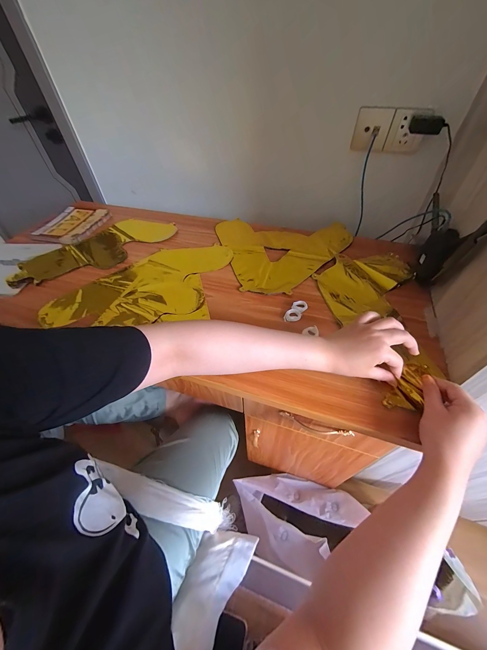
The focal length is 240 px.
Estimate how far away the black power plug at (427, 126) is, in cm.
59.3
